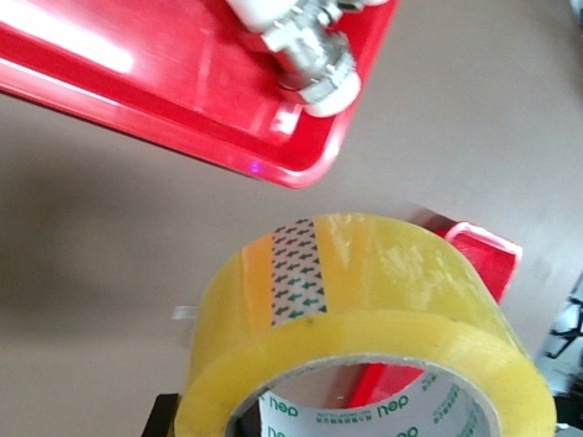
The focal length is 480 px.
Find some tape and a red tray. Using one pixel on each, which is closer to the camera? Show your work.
Tape: at (334, 290), depth ≈ 11.9 cm
Red tray: at (152, 66), depth ≈ 26.9 cm
Compare the depths: 11.9 < 26.9
Answer: tape
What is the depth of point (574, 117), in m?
0.719
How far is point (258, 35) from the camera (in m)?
0.272
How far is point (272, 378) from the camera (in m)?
0.124
